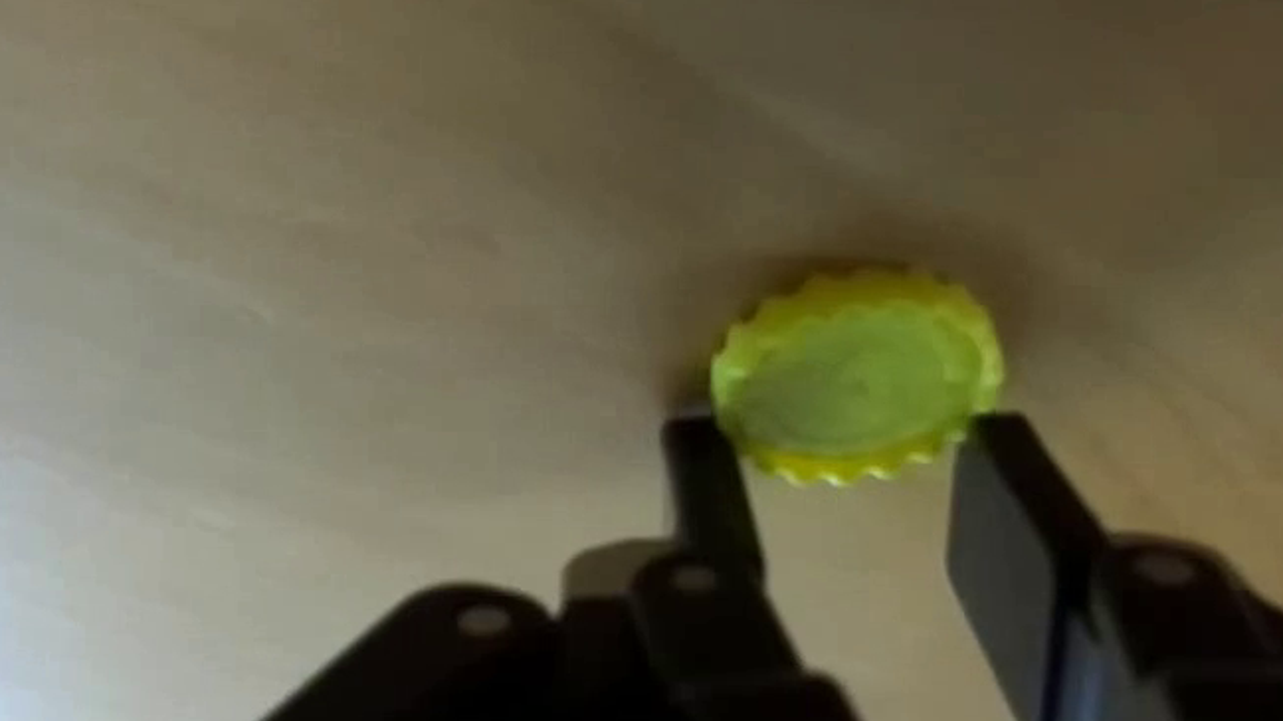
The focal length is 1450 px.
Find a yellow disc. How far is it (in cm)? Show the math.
Position in the image: (860, 369)
Endpoints: (709, 375), (1004, 375)
Apparent span = 1004 − 709 = 295 px
True span ≈ 3.3 cm
Distance from the camera = focal length × true span ÷ apparent span = 1450 × 3.3 ÷ 295 = 16.2 cm
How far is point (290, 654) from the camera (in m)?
0.201
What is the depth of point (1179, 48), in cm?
13.1
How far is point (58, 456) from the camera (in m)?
0.164
